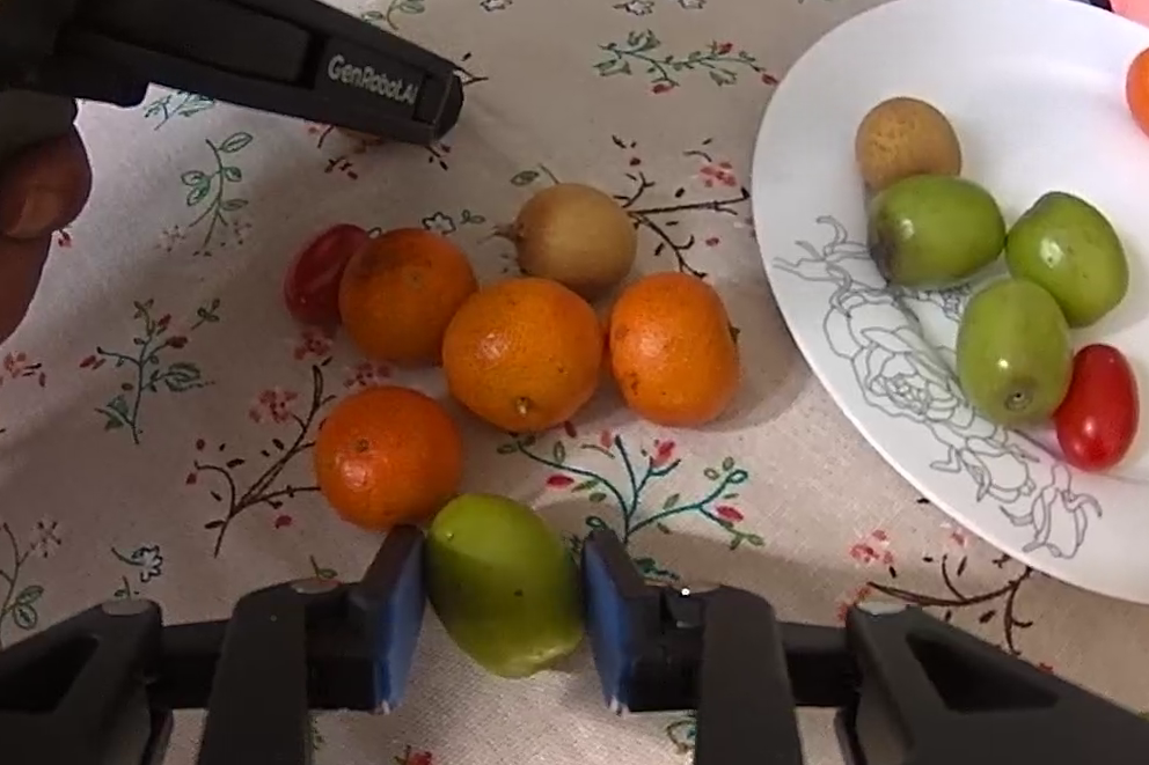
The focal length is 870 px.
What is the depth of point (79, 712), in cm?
6.4
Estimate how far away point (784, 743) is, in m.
0.064
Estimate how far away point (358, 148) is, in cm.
24.5
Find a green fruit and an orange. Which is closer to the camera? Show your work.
Green fruit: at (499, 572), depth ≈ 13.3 cm
Orange: at (390, 453), depth ≈ 16.5 cm
Depths: 13.3 < 16.5
Closer to the camera: green fruit
